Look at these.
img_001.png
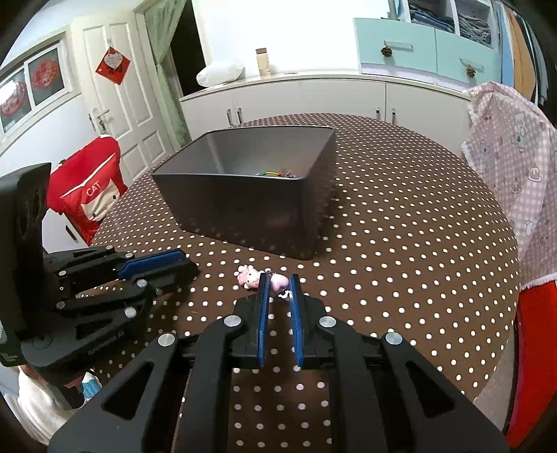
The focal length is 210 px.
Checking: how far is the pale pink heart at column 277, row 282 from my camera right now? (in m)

Approx. 0.118 m.

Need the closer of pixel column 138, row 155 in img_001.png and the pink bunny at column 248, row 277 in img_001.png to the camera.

The pink bunny at column 248, row 277 in img_001.png.

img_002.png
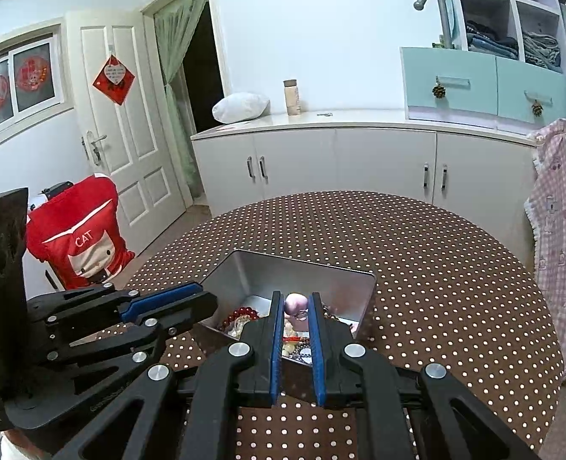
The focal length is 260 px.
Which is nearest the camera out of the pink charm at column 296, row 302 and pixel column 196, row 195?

The pink charm at column 296, row 302.

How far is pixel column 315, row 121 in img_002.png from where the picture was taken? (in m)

Approx. 0.996 m.

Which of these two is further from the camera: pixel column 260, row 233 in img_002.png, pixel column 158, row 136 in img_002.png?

Pixel column 158, row 136 in img_002.png.

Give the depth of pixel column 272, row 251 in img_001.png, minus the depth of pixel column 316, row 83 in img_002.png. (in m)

-1.096 m.

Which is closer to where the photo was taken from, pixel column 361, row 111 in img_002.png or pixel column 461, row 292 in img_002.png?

Pixel column 461, row 292 in img_002.png.

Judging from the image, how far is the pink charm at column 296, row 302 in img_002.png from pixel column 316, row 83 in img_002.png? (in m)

Approx. 1.421 m.

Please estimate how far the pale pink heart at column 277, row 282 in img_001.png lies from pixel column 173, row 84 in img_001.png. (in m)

Approx. 2.685 m.

